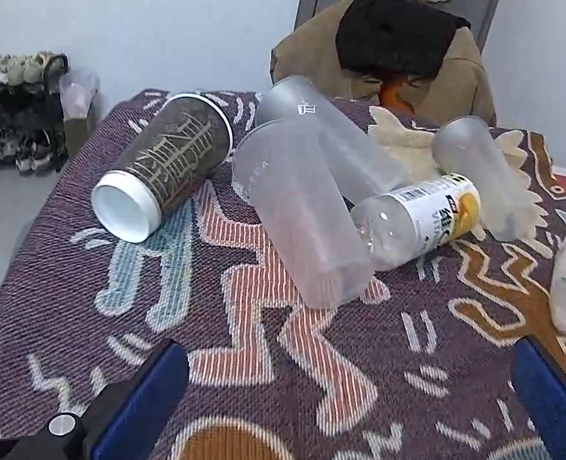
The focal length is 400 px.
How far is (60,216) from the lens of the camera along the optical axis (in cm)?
31.3

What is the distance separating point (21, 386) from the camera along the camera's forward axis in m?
0.20

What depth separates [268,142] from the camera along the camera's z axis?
33.7 cm

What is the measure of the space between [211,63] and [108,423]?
1.78 m

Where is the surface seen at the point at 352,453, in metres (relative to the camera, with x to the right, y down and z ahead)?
(0.037, 0.133, 0.209)

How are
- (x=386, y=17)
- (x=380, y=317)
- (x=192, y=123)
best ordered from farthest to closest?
(x=386, y=17), (x=192, y=123), (x=380, y=317)

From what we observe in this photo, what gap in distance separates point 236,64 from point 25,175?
1124mm

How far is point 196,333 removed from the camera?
0.882ft

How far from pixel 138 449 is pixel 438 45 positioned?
1.02 meters

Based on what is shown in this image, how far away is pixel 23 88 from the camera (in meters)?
1.42

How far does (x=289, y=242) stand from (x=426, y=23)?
856mm

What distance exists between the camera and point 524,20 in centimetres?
129.8

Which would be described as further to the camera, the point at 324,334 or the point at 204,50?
the point at 204,50

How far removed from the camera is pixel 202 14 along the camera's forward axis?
150.7cm

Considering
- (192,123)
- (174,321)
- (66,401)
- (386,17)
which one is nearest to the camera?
(66,401)

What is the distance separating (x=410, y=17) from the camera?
0.89 metres

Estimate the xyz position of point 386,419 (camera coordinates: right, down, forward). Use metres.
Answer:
(0.063, 0.122, 0.231)

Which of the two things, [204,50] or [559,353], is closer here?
[559,353]

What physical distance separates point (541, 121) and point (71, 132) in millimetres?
1964

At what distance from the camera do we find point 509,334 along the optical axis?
0.29 meters

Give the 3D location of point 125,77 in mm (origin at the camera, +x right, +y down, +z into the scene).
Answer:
(-741, -683, 1646)

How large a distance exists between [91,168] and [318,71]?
77.8cm
